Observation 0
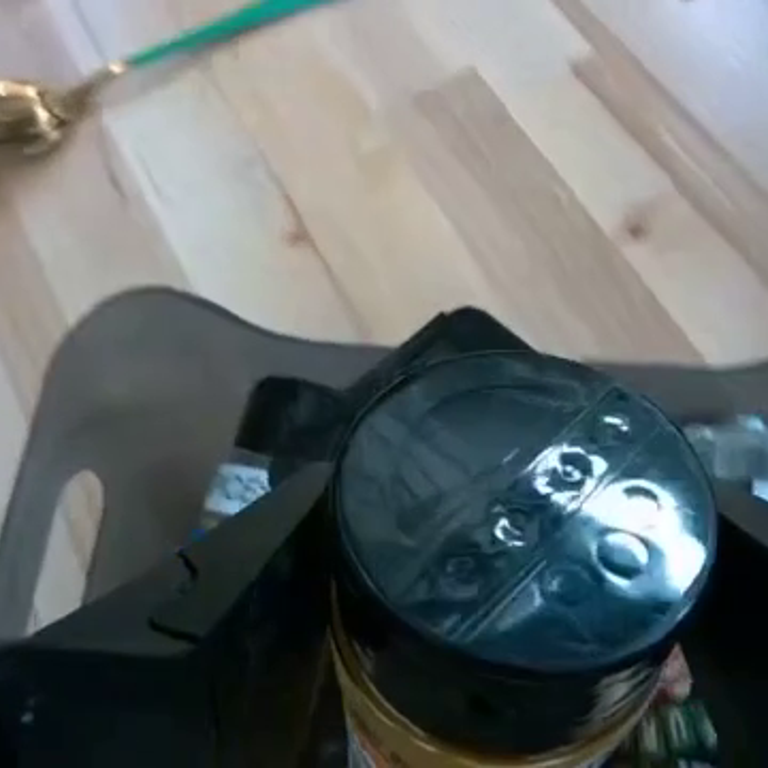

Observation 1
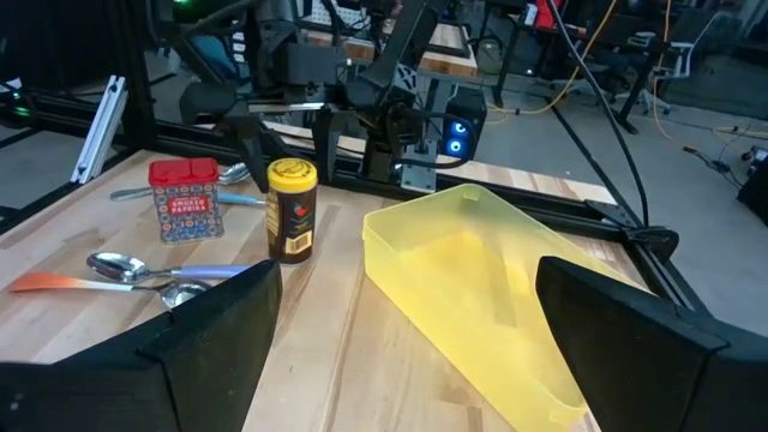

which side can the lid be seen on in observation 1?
left
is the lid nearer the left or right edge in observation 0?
right
